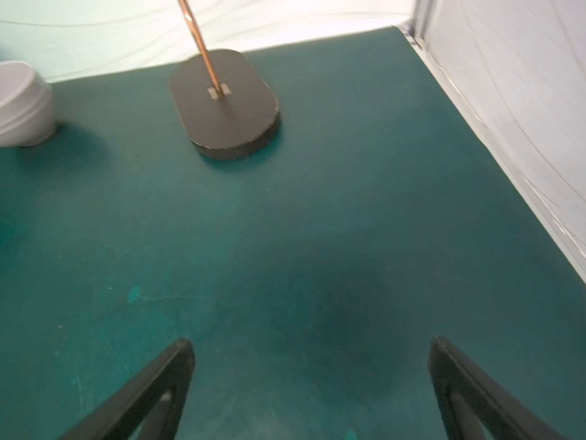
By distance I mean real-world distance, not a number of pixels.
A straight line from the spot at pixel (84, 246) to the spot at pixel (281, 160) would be 22.5 cm long.
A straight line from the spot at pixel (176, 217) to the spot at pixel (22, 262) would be 15.3 cm long.
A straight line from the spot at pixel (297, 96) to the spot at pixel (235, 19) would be 17.0 cm long.
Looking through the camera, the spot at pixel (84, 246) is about 26.0 cm away.
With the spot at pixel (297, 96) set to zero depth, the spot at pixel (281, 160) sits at -5.9 cm.
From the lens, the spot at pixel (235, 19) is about 39.5 cm away.
